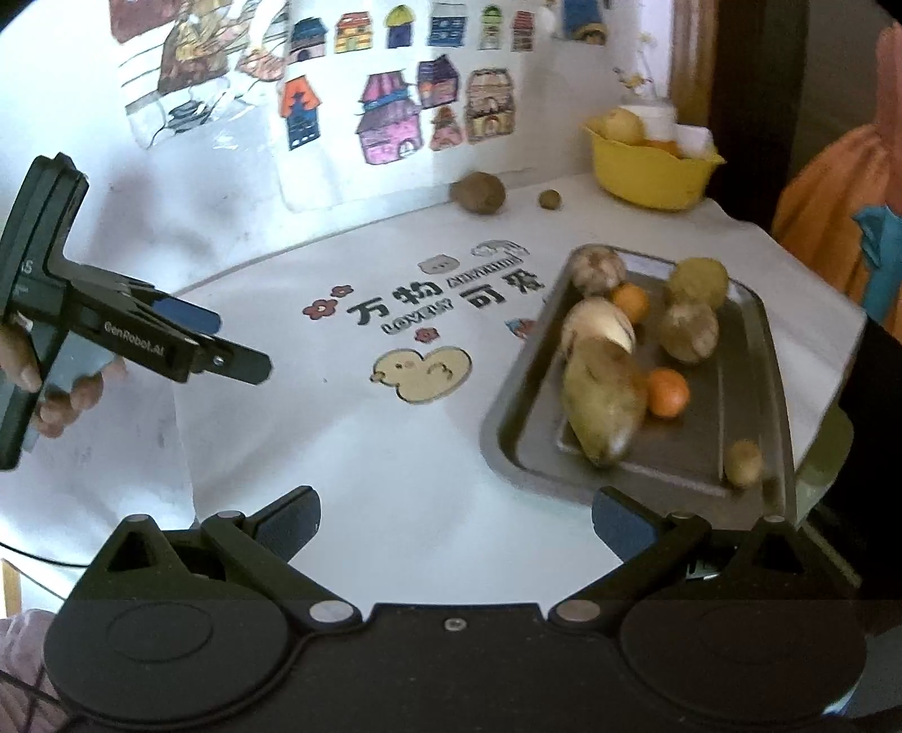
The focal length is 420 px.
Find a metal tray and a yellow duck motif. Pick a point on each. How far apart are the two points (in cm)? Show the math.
Metal tray: pixel (755, 361), depth ≈ 28.9 cm
Yellow duck motif: pixel (422, 372), depth ≈ 30.1 cm
Offset across the image ≈ 27.6 cm
Depth offset = 30.1 - 28.9 = 1.2 cm
Distance = √(offset across the image² + depth offset²) = √(27.6² + 1.2²) = 27.6 cm
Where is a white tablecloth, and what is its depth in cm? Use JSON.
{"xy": [394, 451], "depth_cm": 25.5}
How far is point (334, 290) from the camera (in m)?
0.38
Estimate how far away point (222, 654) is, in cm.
4.0
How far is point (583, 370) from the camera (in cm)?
23.8
